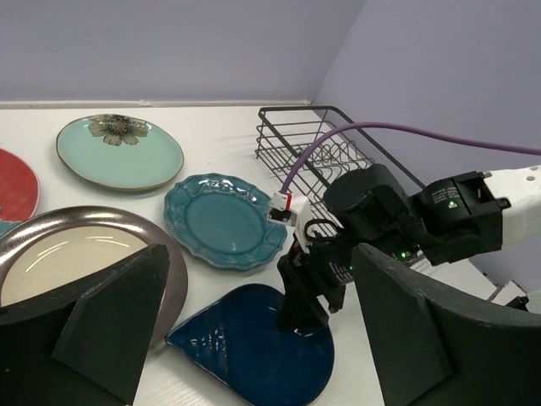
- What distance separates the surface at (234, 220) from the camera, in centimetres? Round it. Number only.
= 57
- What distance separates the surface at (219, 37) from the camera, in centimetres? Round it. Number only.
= 73
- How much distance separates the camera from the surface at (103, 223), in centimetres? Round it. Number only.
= 45
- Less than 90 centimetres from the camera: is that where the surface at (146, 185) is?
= yes
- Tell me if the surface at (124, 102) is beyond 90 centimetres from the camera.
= no
